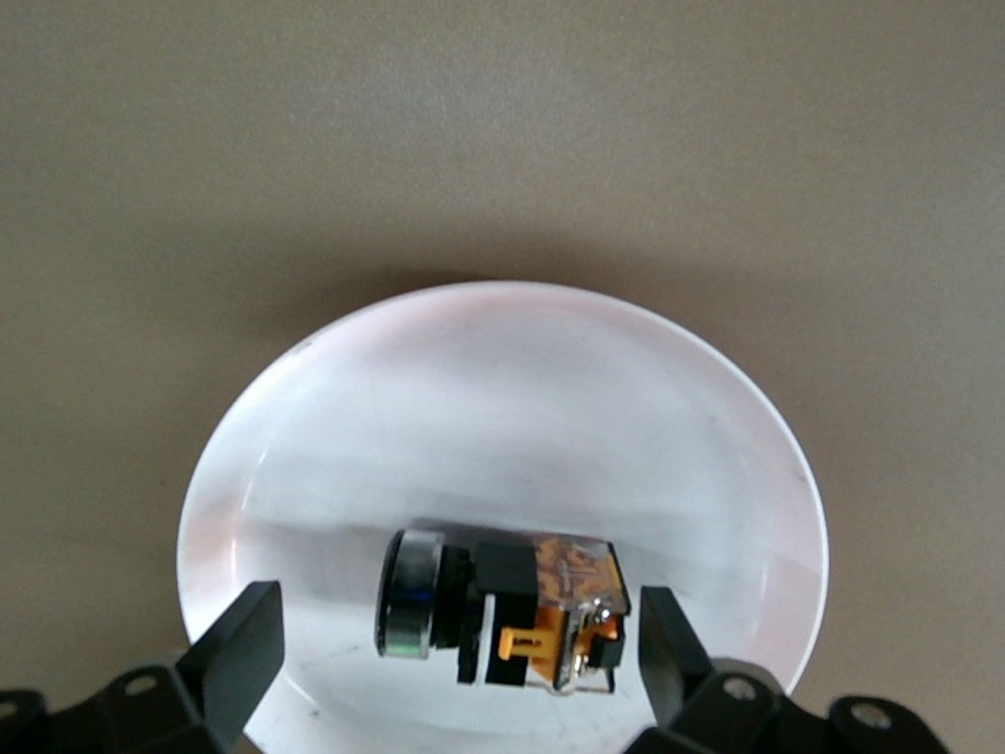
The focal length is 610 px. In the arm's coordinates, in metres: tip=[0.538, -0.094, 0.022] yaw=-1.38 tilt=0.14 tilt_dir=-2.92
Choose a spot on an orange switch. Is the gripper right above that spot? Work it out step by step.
Orange switch: pixel (503, 608)
Going straight down, the gripper lands at: (466, 600)
Offset right in the image ≈ 0.009 m
Offset up in the image ≈ 0.001 m
Image right, in the arm's axes = (cos(yaw), sin(yaw)) = (cos(-1.38), sin(-1.38)) = (0.190, -0.982)
Image up, in the arm's axes = (-sin(yaw), cos(yaw)) = (0.982, 0.190)
Move = offset right * image right + offset up * image up = 0.009 * (0.190, -0.982) + 0.001 * (0.982, 0.190) = (0.003, -0.009) m
New position = tip + move = (0.538, -0.094) + (0.003, -0.009) = (0.541, -0.103) m
Length of the move = sqrt(0.003^2 + (-0.009)^2) = 0.009 m
Lined up (within 0.02 m)? 0.009 < 0.02, so yes
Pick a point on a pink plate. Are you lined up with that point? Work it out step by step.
Pink plate: pixel (503, 393)
Going straight down, the gripper lands at: (466, 600)
Offset right in the image ≈ 0.011 m
Offset up in the image ≈ 0.051 m
Image right, in the arm's axes = (cos(yaw), sin(yaw)) = (cos(-1.38), sin(-1.38)) = (0.190, -0.982)
Image up, in the arm's axes = (-sin(yaw), cos(yaw)) = (0.982, 0.190)
Move = offset right * image right + offset up * image up = 0.011 * (0.190, -0.982) + 0.051 * (0.982, 0.190) = (0.052, -0.001) m
New position = tip + move = (0.538, -0.094) + (0.052, -0.001) = (0.590, -0.095) m
Length of the move = sqrt(0.052^2 + (-0.001)^2) = 0.052 m
Lined up (within 0.02 m)? 0.052 >= 0.02, so no
